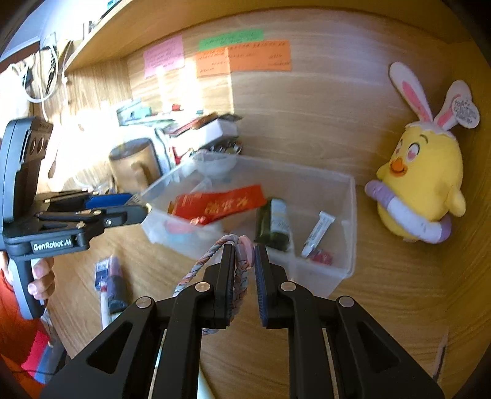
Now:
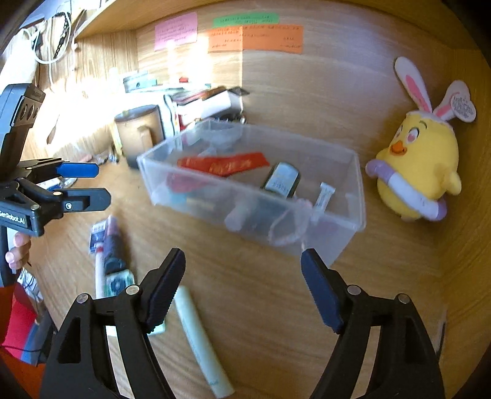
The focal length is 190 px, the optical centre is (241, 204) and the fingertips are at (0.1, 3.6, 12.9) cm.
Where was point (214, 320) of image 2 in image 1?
[210, 357]
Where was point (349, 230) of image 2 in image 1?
[337, 278]
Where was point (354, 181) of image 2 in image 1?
[349, 213]
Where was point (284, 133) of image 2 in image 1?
[277, 162]
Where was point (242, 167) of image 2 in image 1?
[238, 206]
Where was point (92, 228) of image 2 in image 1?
[97, 266]
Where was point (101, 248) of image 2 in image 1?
[105, 287]
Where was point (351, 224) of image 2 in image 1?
[337, 273]
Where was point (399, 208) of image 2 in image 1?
[400, 232]
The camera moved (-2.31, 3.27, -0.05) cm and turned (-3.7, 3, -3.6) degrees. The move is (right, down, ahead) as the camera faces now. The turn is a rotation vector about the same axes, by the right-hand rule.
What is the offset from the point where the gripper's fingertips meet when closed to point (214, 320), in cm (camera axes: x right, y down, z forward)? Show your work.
Same point in image 1: (210, 357)
Lens distortion: too large to triangulate
Estimated depth: about 14.7 cm
Right of the camera: about -2.4 cm
Down from the camera: about 10.4 cm
Offset = (right, down, depth) - fingertips = (-2.4, 10.4, 14.7) - (0.1, 3.6, 12.9) = (-2.5, 6.8, 1.8) cm
If I closed now, would that point be between the fingertips? no
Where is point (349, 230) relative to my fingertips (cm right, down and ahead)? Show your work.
Same point in image 1: (337, 278)
Lens distortion: too large to triangulate
Estimated depth: about 14.0 cm
Right of the camera: about 9.1 cm
Down from the camera: about 2.2 cm
Offset = (right, down, depth) - fingertips = (9.1, 2.2, 14.0) - (0.1, 3.6, 12.9) = (9.0, -1.4, 1.1) cm
If I closed now, would that point be between the fingertips? no
